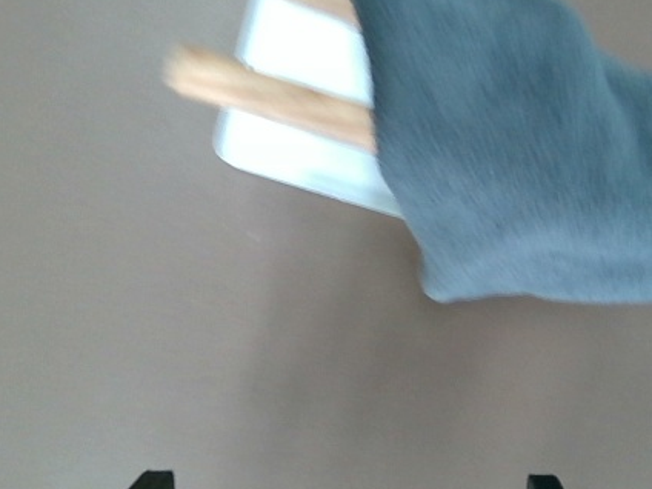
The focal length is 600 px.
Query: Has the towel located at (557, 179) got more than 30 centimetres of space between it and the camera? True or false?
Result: false
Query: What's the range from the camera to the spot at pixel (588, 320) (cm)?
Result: 33.7 centimetres
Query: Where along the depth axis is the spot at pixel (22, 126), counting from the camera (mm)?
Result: 316 millimetres
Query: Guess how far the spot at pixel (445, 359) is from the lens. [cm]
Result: 34.1 centimetres
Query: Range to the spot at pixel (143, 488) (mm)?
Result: 142 millimetres
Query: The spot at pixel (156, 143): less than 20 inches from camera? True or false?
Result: true
